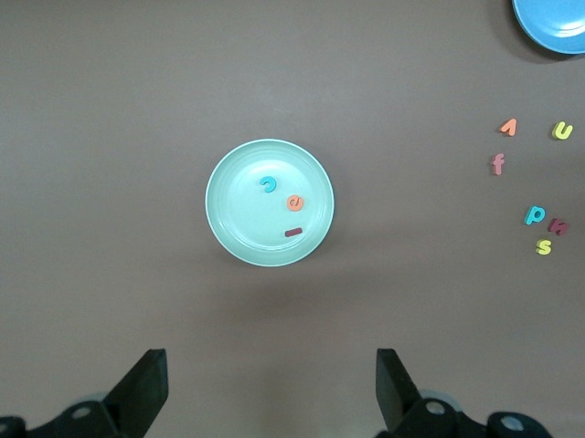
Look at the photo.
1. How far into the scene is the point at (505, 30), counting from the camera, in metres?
roughly 0.529 m
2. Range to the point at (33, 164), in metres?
roughly 0.555 m
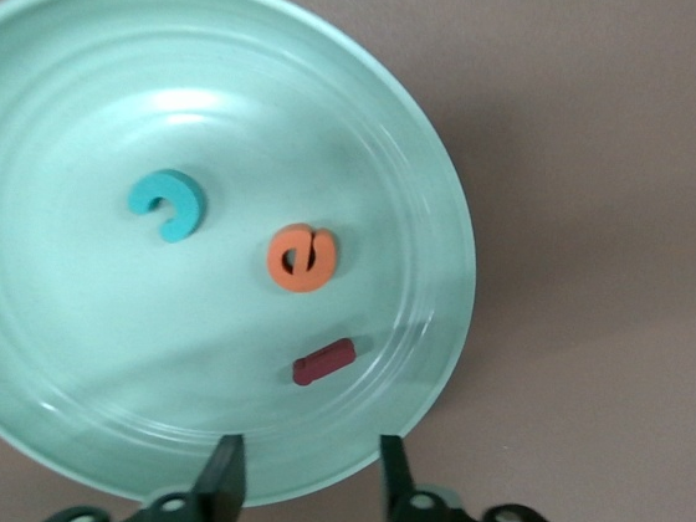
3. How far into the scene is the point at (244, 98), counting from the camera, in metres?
roughly 0.163 m
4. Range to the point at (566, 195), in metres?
roughly 0.188 m
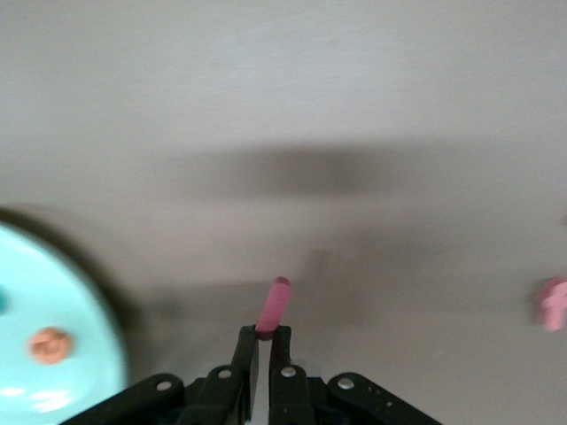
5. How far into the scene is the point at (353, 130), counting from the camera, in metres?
roughly 0.190 m
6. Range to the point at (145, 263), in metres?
roughly 0.218 m
